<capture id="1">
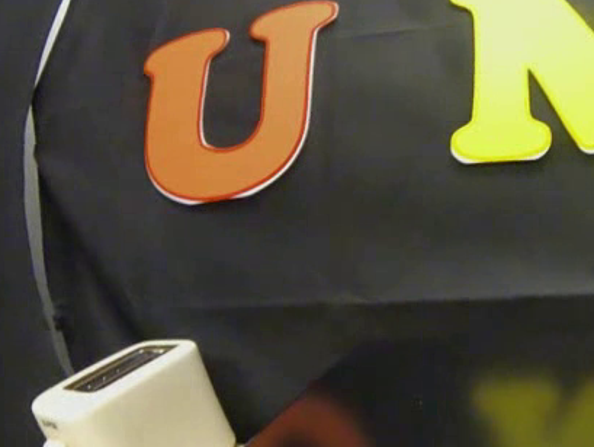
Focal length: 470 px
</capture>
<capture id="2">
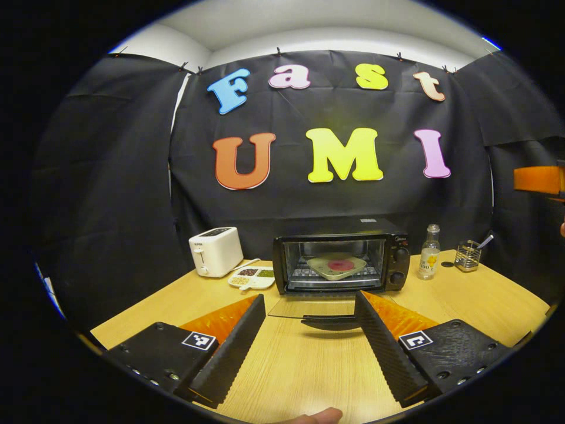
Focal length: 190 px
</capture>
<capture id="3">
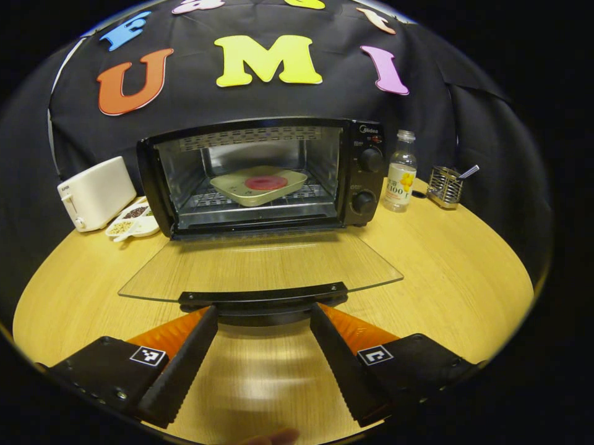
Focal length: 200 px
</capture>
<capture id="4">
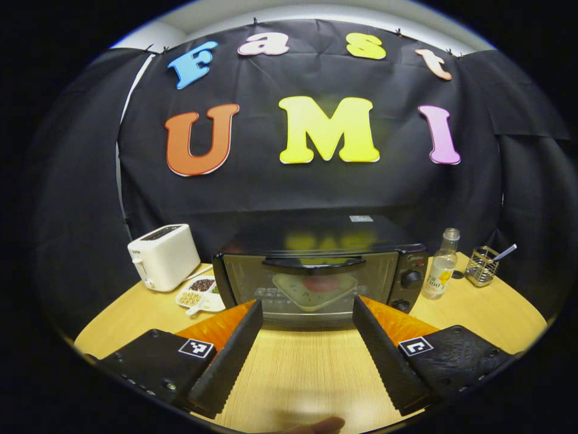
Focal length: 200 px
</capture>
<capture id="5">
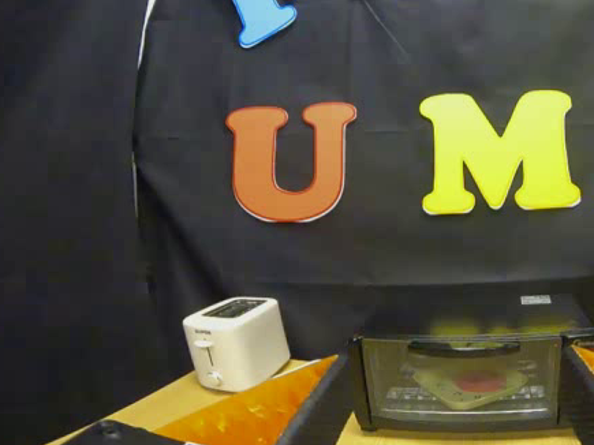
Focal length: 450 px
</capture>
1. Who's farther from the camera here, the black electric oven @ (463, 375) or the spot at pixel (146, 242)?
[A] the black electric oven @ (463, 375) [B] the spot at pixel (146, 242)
B
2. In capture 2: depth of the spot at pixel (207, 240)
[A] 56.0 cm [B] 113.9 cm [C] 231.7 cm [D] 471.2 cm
A
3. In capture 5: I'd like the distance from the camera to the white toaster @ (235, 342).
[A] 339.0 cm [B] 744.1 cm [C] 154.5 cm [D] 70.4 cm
D
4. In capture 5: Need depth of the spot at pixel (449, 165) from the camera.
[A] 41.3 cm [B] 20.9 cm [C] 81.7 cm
C
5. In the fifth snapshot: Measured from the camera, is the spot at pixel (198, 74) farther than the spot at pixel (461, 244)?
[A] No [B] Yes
B
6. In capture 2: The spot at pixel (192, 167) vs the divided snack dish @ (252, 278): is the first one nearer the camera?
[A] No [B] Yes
A
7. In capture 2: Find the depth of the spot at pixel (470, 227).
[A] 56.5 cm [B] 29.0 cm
A
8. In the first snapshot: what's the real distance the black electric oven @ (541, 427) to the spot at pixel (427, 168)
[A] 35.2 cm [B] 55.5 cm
A
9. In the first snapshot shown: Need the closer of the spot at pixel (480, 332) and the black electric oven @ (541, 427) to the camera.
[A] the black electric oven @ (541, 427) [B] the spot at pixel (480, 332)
A
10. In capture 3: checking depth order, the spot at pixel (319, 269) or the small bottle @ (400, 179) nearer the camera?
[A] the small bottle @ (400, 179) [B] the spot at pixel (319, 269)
B
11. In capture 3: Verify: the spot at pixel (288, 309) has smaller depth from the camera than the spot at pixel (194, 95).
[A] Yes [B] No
A
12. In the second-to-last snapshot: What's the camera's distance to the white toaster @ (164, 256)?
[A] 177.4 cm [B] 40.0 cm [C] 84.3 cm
B
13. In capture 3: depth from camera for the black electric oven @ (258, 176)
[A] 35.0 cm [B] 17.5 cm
A
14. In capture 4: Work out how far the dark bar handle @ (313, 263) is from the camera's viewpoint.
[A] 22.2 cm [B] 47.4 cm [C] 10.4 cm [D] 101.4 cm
A
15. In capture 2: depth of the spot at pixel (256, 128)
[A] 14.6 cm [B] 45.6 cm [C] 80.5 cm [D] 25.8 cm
C
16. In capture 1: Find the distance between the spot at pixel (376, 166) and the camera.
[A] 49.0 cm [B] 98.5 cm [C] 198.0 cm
A
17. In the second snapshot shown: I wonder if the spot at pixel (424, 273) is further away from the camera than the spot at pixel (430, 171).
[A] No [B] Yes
A
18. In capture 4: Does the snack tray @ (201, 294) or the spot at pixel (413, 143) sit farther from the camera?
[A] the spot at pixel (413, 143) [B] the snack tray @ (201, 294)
A
